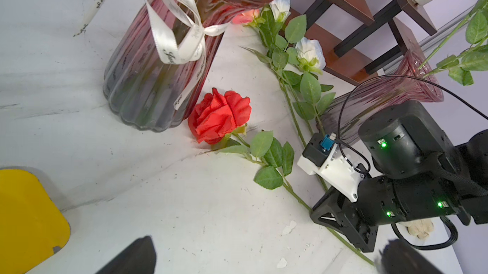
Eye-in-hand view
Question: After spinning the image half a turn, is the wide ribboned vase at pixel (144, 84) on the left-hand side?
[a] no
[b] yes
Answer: [a]

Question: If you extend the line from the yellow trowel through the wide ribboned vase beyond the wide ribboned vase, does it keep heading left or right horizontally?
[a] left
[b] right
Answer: [b]

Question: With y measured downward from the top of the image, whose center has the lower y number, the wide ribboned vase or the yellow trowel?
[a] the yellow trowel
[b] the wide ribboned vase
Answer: [b]

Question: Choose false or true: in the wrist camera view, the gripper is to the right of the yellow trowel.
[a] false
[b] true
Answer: [b]

